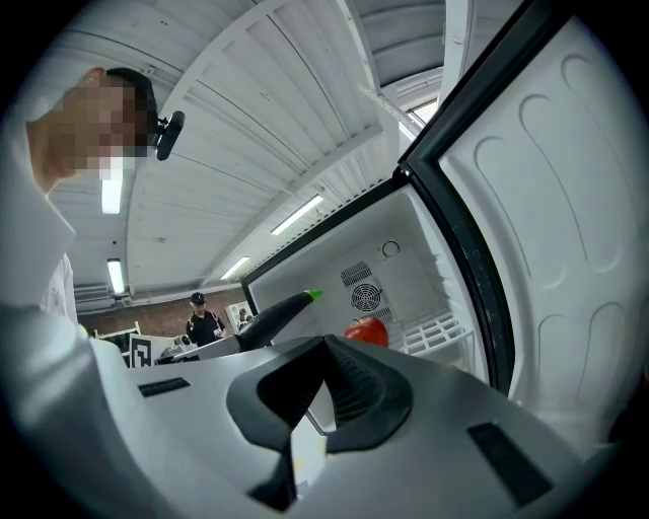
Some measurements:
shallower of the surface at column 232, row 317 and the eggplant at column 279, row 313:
The eggplant at column 279, row 313.
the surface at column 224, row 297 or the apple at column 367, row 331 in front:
The apple at column 367, row 331.
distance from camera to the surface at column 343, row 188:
306.1 cm.
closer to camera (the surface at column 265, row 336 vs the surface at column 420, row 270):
The surface at column 265, row 336.
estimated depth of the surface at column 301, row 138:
160.2 cm.
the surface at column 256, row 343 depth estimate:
18.4 cm.
